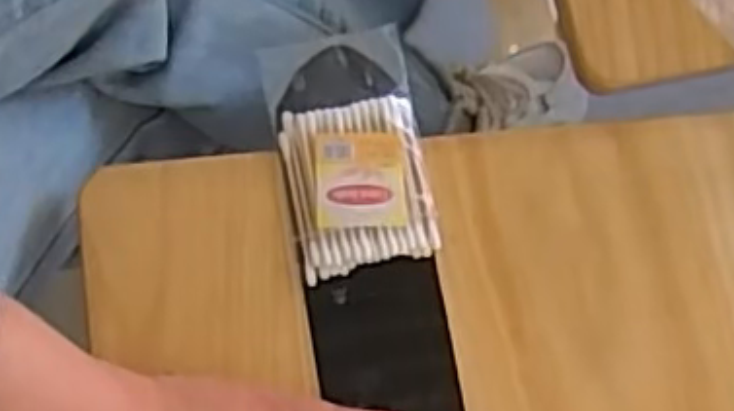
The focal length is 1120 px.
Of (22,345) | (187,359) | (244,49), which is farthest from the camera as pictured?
(244,49)

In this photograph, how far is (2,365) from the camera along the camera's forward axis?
0.378 metres

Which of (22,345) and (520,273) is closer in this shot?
(22,345)

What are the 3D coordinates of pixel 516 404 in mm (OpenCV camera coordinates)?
(64, 85, 479)

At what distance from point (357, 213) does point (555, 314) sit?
9.8cm

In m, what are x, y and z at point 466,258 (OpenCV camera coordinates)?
(0.043, 0.023, 0.489)

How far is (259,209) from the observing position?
0.485 metres

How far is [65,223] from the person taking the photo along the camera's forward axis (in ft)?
1.669

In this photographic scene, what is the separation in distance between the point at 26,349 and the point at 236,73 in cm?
18.4

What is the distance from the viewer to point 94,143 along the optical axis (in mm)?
519

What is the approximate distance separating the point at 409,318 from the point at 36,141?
18.3 centimetres

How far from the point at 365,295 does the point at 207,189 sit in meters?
0.082

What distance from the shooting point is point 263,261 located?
48.0 cm

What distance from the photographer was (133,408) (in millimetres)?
423

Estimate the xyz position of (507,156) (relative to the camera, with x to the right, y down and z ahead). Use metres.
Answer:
(0.062, -0.021, 0.498)

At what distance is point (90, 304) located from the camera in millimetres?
467

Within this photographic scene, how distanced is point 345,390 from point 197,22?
0.576 feet

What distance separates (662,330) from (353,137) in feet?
0.524

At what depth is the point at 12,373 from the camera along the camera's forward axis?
0.380 metres

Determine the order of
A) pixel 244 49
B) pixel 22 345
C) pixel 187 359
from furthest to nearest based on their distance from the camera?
pixel 244 49, pixel 187 359, pixel 22 345

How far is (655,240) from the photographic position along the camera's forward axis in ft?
1.646
